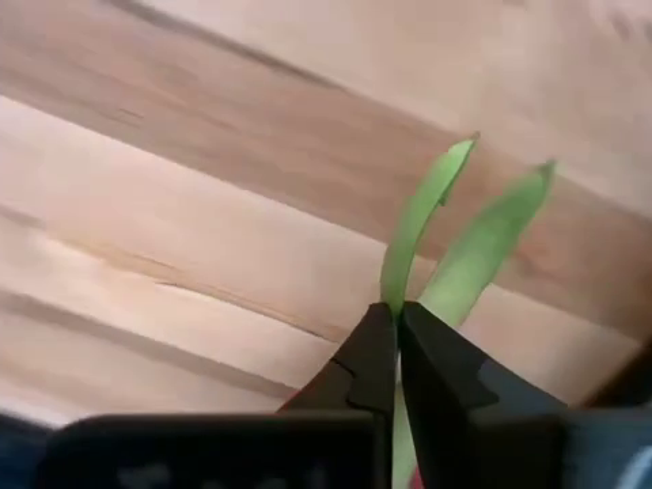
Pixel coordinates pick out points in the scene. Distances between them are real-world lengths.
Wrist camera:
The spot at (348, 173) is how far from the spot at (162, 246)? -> roughly 3.1in
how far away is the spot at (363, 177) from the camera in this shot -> Estimated at 5.5in.
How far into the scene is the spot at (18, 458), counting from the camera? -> Roughly 10.3in.
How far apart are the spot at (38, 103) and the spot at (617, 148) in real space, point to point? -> Roughly 7.0in in a straight line.
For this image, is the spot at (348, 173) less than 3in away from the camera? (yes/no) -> No
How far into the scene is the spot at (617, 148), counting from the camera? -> 4.7in.
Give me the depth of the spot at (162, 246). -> Somewhere near 6.6in.
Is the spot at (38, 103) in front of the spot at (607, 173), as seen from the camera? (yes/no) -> No
